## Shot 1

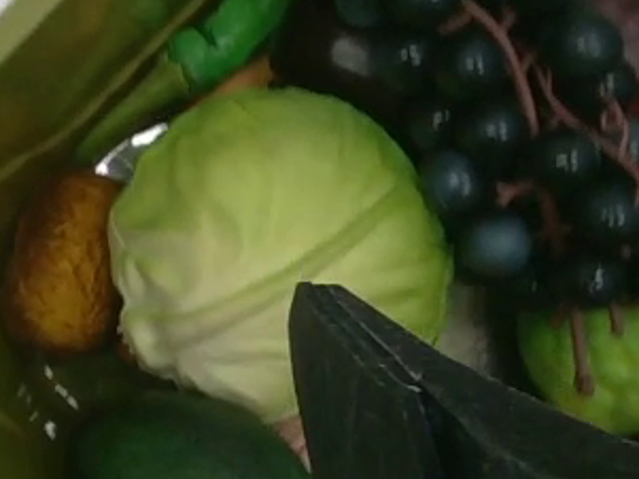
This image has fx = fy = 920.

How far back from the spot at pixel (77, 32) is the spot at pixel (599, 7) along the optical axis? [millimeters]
47 millimetres more distance.
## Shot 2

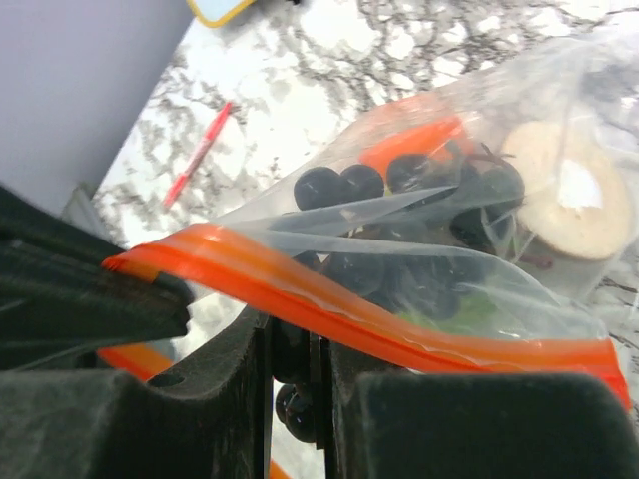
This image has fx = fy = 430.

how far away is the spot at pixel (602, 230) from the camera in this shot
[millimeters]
237 millimetres.
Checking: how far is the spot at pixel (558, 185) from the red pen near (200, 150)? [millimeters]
The distance is about 357 millimetres.
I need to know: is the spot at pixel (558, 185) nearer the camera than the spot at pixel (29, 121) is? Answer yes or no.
yes
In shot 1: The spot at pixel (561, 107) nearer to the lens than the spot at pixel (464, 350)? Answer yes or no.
yes
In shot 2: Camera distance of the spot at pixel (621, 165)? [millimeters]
It's 251 millimetres away.
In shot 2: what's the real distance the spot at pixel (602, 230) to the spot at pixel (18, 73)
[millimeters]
580 millimetres or so.
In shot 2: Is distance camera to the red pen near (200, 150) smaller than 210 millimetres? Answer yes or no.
no
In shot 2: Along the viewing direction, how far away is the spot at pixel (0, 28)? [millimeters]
The depth is 447 millimetres.
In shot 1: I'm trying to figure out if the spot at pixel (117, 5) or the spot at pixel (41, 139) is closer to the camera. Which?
the spot at pixel (117, 5)
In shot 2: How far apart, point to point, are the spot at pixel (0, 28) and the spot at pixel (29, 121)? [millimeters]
106 millimetres or so.
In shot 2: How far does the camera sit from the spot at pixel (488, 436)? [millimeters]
The depth is 31 millimetres.
